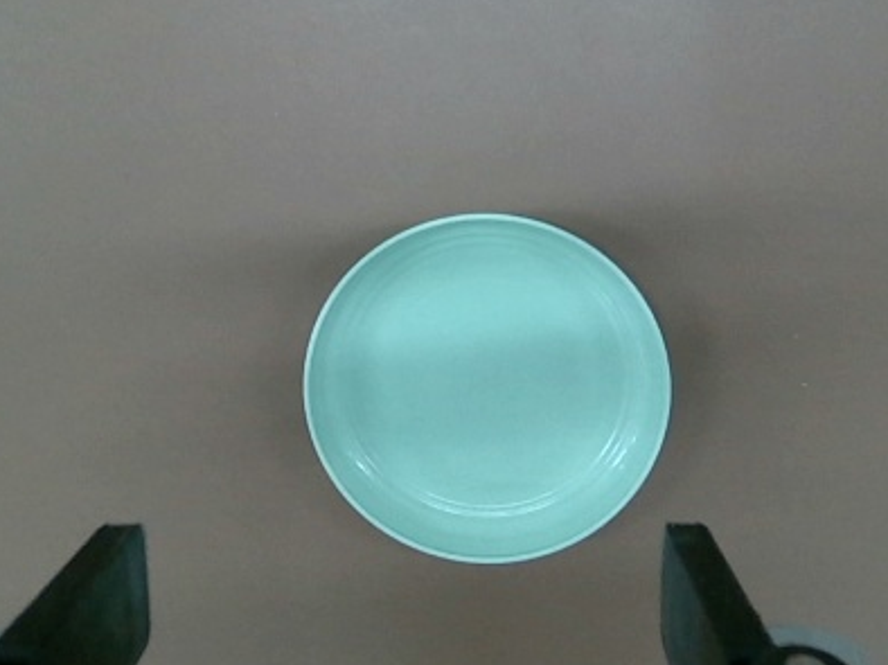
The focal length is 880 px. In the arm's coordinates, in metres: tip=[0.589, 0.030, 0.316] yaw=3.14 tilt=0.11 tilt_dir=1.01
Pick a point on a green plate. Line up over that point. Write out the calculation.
Green plate: at (487, 370)
Going straight down, the gripper lands at: (475, 227)
Gap right in the picture: about 0.005 m
Gap up in the picture: about -0.084 m
Picture right, in the arm's axes = (cos(yaw), sin(yaw)) = (cos(3.14), sin(3.14)) = (-1.000, 0.002)
Picture up, in the arm's axes = (-sin(yaw), cos(yaw)) = (-0.002, -1.000)
Move = gap right * picture right + gap up * picture up = 0.005 * (-1.000, 0.002) + (-0.084) * (-0.002, -1.000) = (-0.005, 0.084) m
Target = tip + move = (0.589, 0.030) + (-0.005, 0.084) = (0.584, 0.114) m
Length of the move = sqrt((-0.005)^2 + 0.084^2) = 0.084 m
Lined up already (within 0.02 m)? 0.084 >= 0.02, so no
